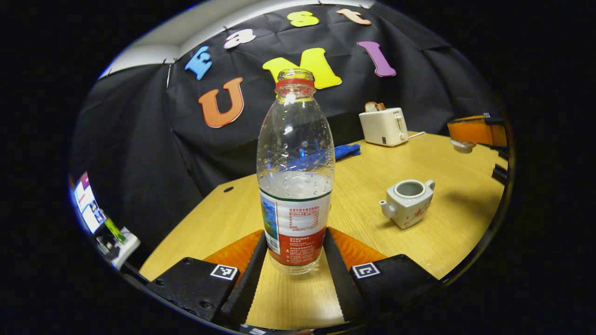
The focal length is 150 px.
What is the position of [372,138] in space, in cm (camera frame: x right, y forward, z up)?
(30.3, 53.2, 14.8)

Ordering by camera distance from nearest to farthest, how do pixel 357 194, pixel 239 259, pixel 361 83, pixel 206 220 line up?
pixel 239 259 → pixel 357 194 → pixel 206 220 → pixel 361 83

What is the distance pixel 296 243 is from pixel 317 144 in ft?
0.281

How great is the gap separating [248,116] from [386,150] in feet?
2.000

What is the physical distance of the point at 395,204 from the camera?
158mm

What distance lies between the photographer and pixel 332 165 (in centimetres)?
10.3

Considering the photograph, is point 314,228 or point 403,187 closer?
point 314,228

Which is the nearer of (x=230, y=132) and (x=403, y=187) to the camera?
(x=403, y=187)

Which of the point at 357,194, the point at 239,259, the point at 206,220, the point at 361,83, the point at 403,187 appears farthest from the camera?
the point at 361,83

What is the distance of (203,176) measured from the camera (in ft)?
2.451

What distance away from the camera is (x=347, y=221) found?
0.218 m

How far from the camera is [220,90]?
603mm

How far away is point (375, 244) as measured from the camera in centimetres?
15.2

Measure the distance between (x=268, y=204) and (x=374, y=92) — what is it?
749mm

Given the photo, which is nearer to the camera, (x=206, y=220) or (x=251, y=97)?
(x=206, y=220)

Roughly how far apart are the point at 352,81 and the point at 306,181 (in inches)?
27.71

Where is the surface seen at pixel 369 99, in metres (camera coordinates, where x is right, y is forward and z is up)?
(0.339, 0.568, 0.379)

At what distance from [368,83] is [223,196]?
2.804ft

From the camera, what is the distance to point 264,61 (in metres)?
0.545

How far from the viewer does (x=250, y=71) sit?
22.35 inches

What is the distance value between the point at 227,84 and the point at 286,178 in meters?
0.800

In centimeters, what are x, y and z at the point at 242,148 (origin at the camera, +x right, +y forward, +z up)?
(-26.3, 67.7, 12.1)

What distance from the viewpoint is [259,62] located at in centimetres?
54.8
